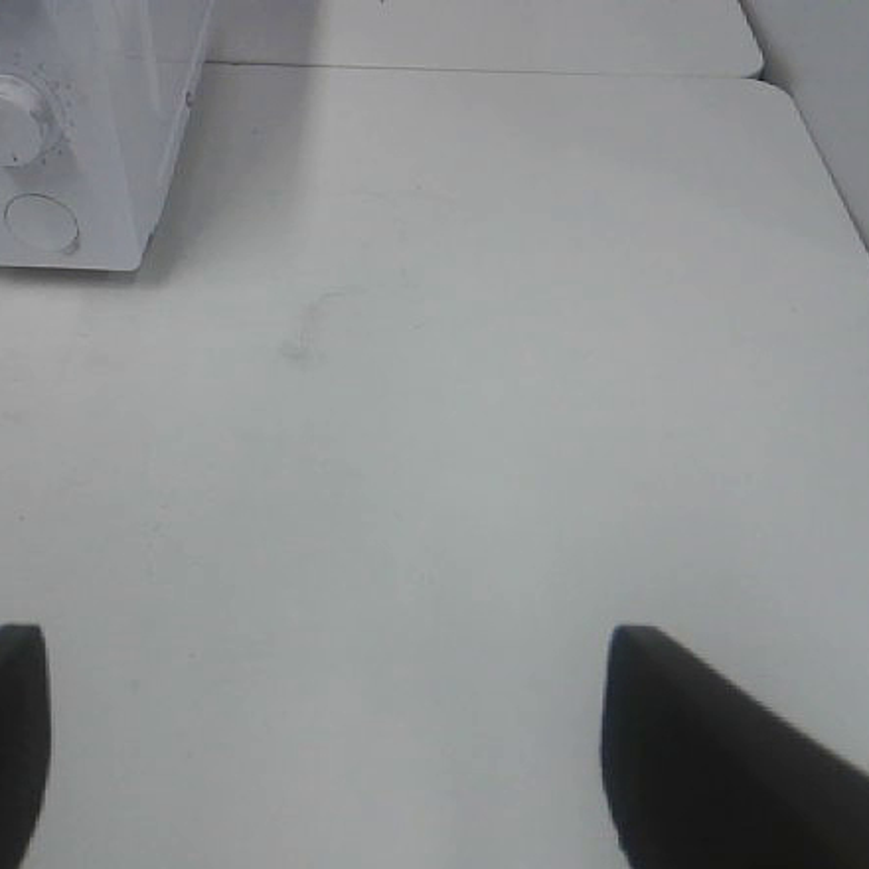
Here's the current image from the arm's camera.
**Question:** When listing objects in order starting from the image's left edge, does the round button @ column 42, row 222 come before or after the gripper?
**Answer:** Before

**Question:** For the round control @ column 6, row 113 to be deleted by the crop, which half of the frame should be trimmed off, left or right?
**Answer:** Left

